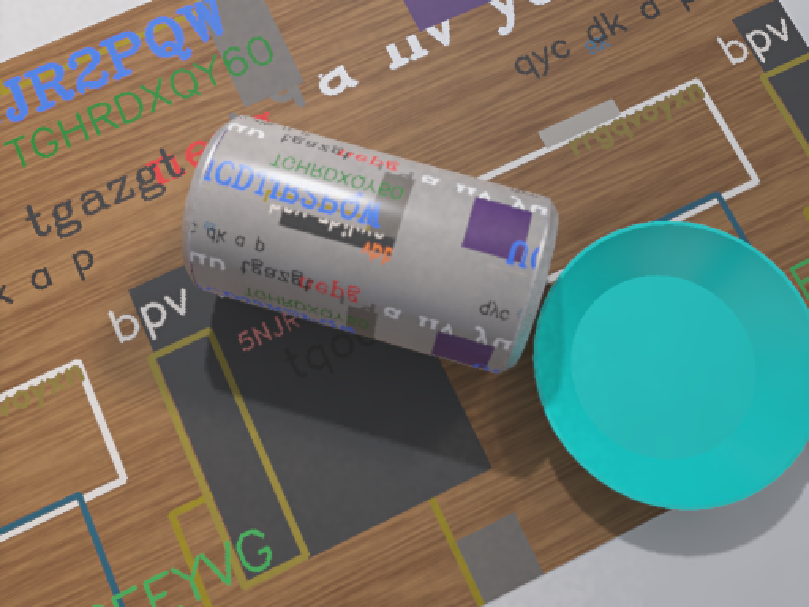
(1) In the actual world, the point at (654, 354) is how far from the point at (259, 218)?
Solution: 0.163 m.
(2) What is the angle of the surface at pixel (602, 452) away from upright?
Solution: 45°.
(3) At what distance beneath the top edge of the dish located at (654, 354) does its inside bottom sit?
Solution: 0.017 m.
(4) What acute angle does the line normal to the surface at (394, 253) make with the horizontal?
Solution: 74°.
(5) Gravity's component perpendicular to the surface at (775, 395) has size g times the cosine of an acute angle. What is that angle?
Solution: 45°.
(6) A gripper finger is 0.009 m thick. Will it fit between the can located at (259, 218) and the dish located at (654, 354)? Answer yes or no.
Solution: No.
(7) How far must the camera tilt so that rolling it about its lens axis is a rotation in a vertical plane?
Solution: 78°.
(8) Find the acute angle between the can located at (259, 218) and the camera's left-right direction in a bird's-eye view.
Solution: 16°.
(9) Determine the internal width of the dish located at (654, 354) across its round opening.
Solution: 0.105 m.
